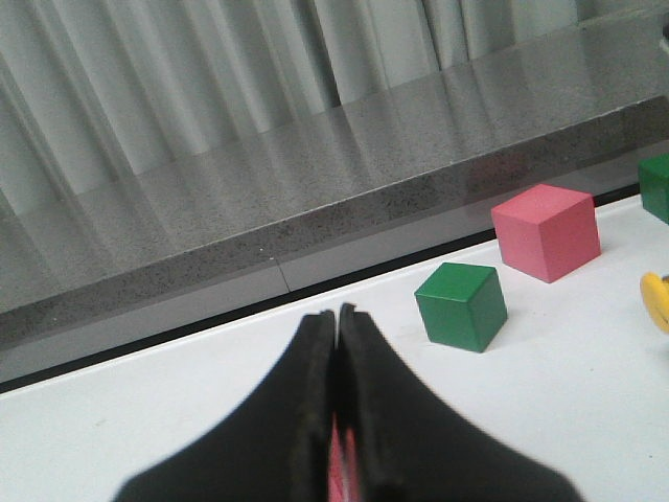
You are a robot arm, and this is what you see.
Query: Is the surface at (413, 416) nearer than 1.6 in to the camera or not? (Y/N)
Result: N.
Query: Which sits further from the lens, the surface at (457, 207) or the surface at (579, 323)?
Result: The surface at (457, 207).
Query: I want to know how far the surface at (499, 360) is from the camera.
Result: 15.3 in.
